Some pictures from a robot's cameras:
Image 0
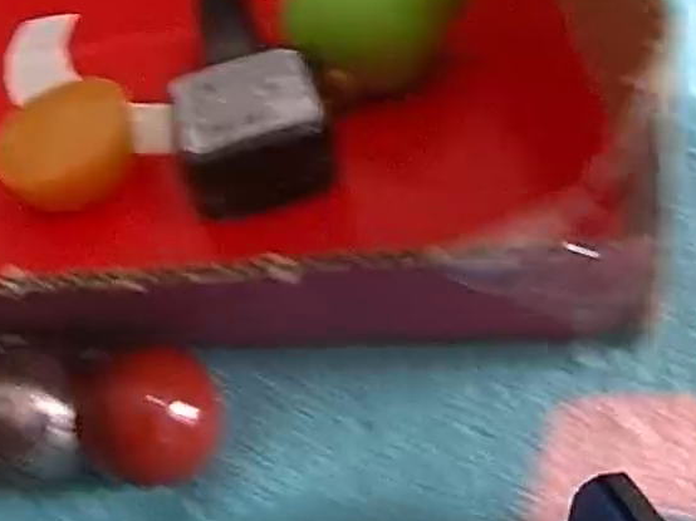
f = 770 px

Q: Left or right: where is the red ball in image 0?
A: left
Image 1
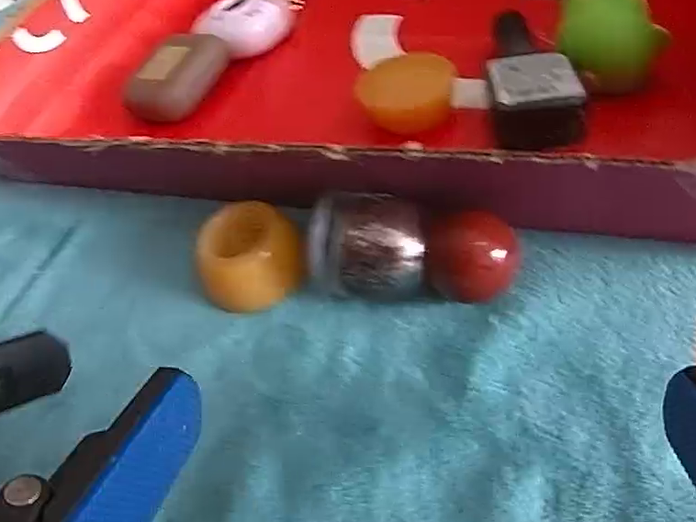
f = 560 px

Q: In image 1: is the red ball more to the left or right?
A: right
